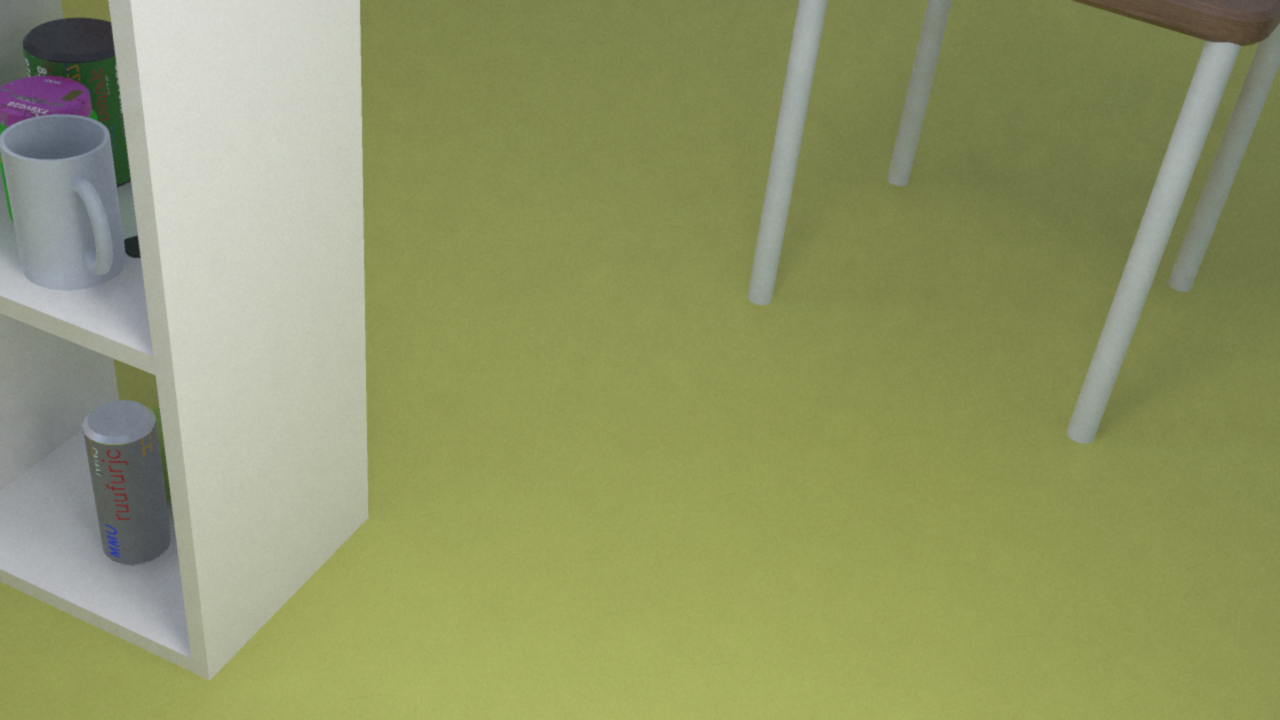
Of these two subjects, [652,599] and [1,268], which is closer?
[1,268]

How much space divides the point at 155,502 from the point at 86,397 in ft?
0.652

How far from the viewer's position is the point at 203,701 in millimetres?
1041

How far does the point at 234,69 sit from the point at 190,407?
8.90 inches

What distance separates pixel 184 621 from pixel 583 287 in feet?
2.055

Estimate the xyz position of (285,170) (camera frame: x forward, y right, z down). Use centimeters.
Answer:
(93.0, -23.7, -12.7)

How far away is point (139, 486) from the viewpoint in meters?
1.077

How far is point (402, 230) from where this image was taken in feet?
5.307

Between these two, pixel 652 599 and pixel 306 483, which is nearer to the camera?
pixel 306 483

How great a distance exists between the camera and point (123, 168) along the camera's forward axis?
1.045 m

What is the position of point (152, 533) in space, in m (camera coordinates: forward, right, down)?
(1.111, -0.390, 0.139)

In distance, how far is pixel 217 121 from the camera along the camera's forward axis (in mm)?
846

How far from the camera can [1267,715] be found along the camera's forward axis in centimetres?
113.8

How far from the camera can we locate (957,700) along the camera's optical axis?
1.117 metres

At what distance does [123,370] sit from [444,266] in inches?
14.62

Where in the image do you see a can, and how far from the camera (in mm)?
(127, 481), 1069 mm

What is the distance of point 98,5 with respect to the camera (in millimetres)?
2045
